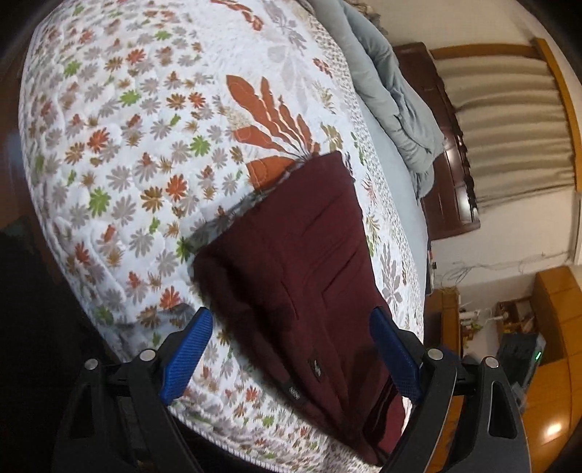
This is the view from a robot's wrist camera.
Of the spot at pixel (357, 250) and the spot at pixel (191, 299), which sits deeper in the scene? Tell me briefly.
Looks like the spot at pixel (357, 250).
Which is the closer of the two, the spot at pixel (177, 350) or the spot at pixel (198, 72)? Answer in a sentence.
The spot at pixel (177, 350) is closer.
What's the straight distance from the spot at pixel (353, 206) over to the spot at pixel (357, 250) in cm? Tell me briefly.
4.9 cm or so.
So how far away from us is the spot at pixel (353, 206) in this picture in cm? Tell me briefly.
Estimated at 23.5 cm.
